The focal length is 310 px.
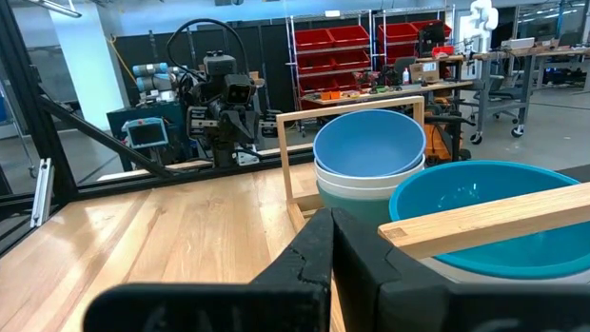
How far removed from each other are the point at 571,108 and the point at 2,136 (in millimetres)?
8151

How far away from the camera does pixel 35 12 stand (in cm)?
423.0

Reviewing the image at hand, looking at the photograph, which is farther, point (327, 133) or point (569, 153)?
point (569, 153)

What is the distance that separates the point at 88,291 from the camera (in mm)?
387

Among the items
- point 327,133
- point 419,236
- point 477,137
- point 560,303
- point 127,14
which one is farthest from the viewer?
point 127,14

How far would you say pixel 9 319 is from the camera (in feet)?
1.173

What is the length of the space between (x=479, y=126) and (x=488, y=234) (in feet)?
12.686

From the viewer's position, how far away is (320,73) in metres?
3.798

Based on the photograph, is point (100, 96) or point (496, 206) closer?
point (496, 206)

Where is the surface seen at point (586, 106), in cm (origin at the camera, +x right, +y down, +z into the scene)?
(426.2, -87.6, 440.0)

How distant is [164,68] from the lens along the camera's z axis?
2622 mm

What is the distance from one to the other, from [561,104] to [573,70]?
67.15 inches

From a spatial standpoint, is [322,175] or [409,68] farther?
[409,68]

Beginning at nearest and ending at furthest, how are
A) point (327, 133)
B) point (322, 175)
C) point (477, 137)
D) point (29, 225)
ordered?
point (322, 175) → point (327, 133) → point (29, 225) → point (477, 137)

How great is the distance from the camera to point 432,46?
152.89 inches

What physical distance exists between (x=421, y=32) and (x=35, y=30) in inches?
205.75

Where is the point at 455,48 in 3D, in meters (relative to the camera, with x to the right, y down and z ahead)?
(1.941, -1.416, 3.673)

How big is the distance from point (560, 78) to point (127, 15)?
7685 mm

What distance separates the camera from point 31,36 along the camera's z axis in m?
4.290

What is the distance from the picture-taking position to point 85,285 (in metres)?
0.400

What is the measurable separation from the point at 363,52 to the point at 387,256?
4219 millimetres

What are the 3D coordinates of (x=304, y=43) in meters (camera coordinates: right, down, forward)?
(0.127, -1.555, 3.886)

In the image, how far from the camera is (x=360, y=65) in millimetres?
3826
